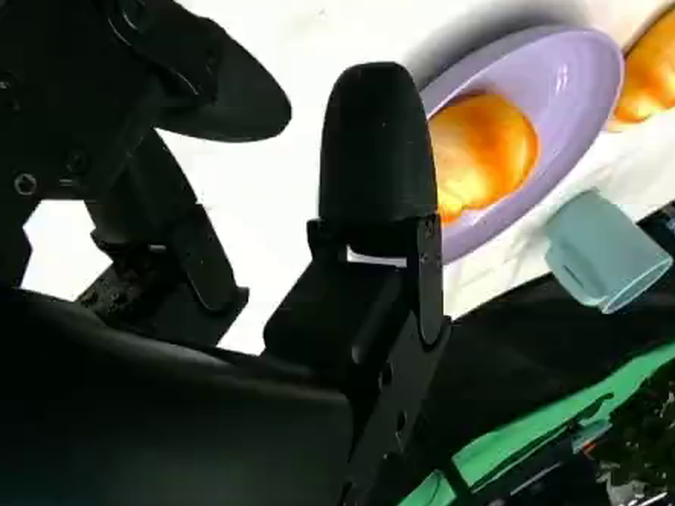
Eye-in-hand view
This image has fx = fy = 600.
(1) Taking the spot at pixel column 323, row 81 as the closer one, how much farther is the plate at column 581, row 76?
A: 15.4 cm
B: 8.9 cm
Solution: B
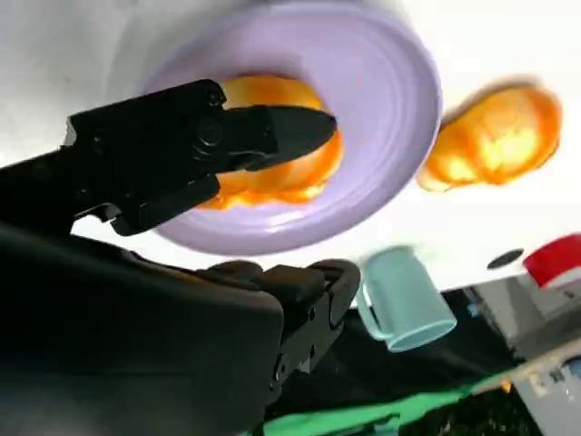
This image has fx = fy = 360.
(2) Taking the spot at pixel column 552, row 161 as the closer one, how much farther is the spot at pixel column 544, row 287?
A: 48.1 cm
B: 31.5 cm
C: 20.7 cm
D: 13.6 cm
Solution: C
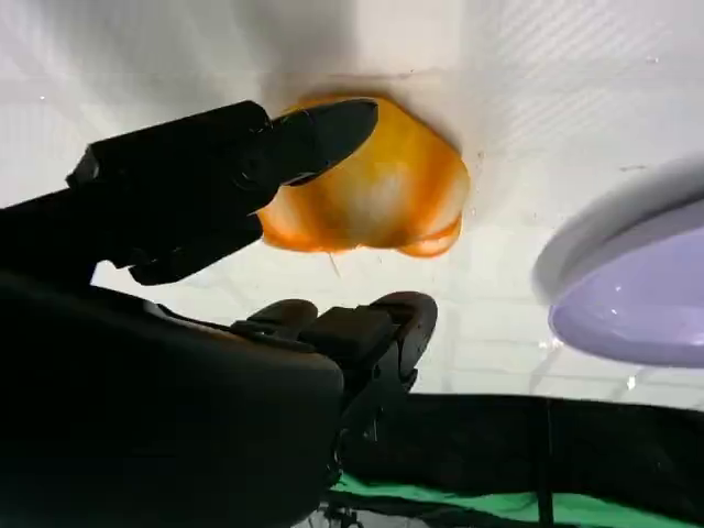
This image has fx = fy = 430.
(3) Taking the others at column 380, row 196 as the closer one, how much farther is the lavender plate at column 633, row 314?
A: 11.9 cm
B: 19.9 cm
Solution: A
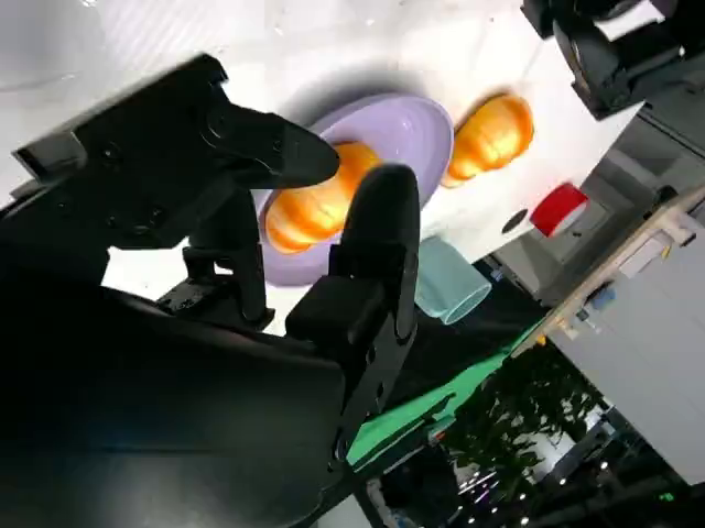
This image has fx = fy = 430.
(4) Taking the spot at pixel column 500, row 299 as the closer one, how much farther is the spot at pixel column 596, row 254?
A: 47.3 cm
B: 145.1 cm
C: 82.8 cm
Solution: C
